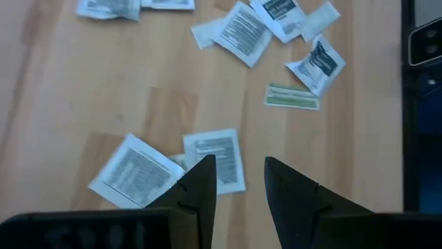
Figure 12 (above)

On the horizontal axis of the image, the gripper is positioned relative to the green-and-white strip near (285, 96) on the left.
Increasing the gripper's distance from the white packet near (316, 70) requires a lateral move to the left.
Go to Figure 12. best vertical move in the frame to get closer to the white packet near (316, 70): up
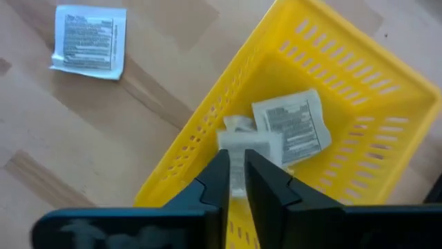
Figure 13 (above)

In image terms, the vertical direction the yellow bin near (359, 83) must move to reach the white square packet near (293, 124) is down.
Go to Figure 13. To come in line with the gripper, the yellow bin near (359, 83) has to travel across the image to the left.
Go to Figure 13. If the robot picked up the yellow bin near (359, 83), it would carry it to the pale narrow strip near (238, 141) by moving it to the left in the frame.
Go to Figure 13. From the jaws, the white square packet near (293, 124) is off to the right as seen in the photo.
